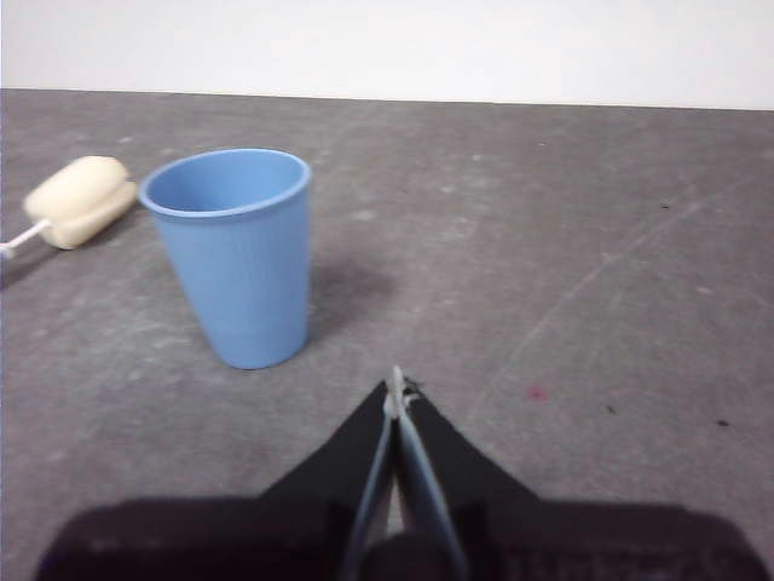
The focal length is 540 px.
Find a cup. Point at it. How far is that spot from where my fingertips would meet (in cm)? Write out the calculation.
Where the fingertips would meet: at (396, 394), depth ≈ 13.4 cm
Cup: at (237, 254), depth ≈ 25.6 cm
Ahead = object depth - fingertip depth = 25.6 - 13.4 = 12.2 cm
Right of the fingertips ≈ -7.5 cm
Down from the fingertips ≈ -4.2 cm
Straight-line distance = √(ahead² + right² + down²) = √(12.2² + (-7.5)² + (-4.2)²) = 14.9 cm
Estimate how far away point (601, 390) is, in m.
0.292
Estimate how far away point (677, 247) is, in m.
0.405
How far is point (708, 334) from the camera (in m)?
0.324
